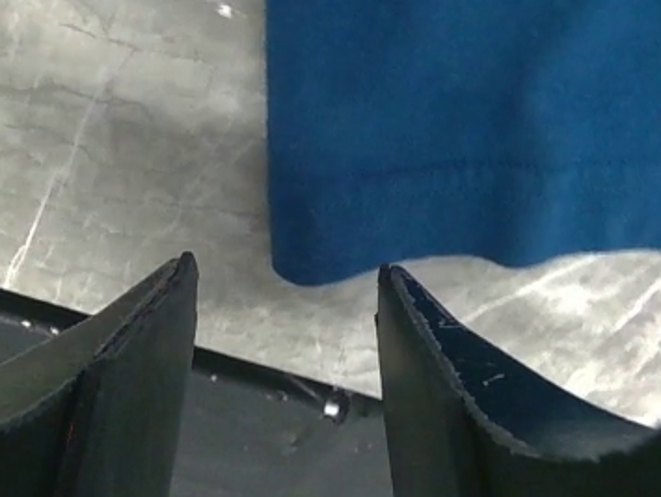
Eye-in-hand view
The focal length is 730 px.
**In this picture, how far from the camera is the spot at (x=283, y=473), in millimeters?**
211 millimeters.

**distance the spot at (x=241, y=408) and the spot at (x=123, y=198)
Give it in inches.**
2.7 inches.

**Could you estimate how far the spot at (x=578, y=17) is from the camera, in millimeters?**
141 millimeters.

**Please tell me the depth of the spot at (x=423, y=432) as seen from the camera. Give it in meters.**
0.092 meters.

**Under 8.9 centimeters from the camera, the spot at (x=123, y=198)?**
No.

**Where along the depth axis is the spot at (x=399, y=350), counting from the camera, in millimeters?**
118 millimeters.

